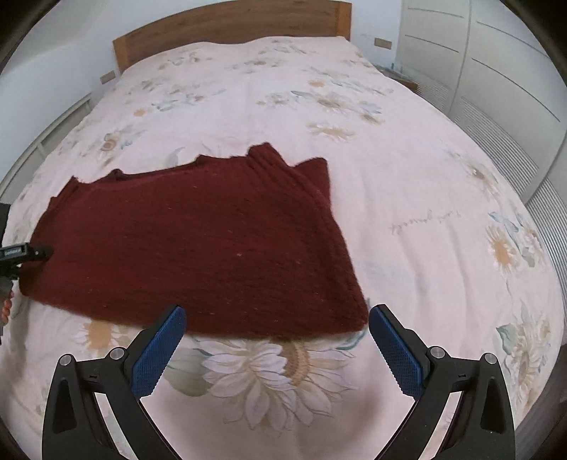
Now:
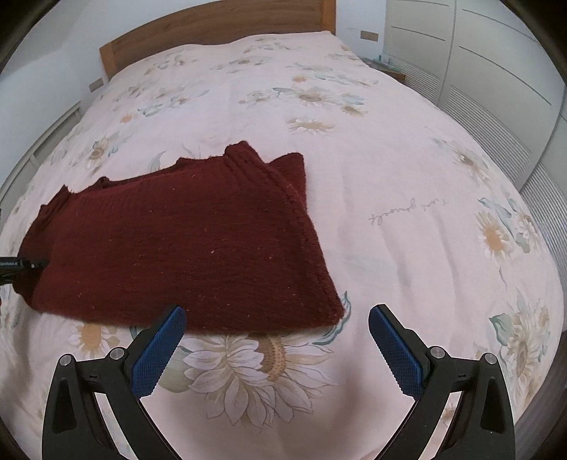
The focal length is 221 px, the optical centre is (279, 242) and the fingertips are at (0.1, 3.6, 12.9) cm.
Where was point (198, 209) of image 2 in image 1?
[222, 209]
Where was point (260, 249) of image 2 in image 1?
[286, 254]
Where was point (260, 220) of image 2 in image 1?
[287, 224]
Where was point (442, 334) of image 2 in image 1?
[454, 341]
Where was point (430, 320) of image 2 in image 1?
[444, 328]
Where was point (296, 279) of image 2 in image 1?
[323, 284]
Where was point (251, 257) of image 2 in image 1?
[276, 261]
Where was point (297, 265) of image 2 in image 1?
[325, 271]
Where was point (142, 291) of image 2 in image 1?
[160, 291]
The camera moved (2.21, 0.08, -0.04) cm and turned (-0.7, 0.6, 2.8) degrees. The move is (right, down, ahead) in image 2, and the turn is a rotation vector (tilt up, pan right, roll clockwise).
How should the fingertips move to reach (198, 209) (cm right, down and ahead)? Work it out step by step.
Same point in image 1: (222, 209)
Lens distortion: too large to triangulate
Depth by eye ≈ 21.8 cm
Right of the camera ≈ -8.4 cm
Down from the camera ≈ -3.5 cm
From the fingertips = (right, down, depth) - fingertips = (-8.4, -3.5, 21.8) - (0.1, 3.6, 12.9) = (-8.5, -7.1, 8.9) cm
Between the fingers? no
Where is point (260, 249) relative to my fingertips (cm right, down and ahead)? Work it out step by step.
Same point in image 1: (286, 254)
Lens distortion: small
Corrected for the turn = (286, 254) rotated by (0.7, -0.6, -2.8) degrees = (284, 251)
Parallax in x = 284 - 260 = 24 px
Pixels from centre = 284 - 279 = 5 px
Depth = (focal length * move right - pixels from centre * move ahead) / parallax = (221 * 2.21 - 5 * (-0.04)) / 24 = (488.41 - (-0.2)) / 24 = 488.61 / 24 = 20.4 cm
Right of the camera = (x - centre x) * depth / focal length = (260 - 279) * 20.4 / 221 = -1.8 cm
Down from the camera = (y - centre y) * depth / focal length = (249 - 242) * 20.4 / 221 = 0.6 cm
From the fingertips = (right, down, depth) - fingertips = (-1.8, 0.6, 20.4) - (0.1, 3.6, 12.9) = (-1.9, -3.0, 7.5) cm
Between the fingers? no
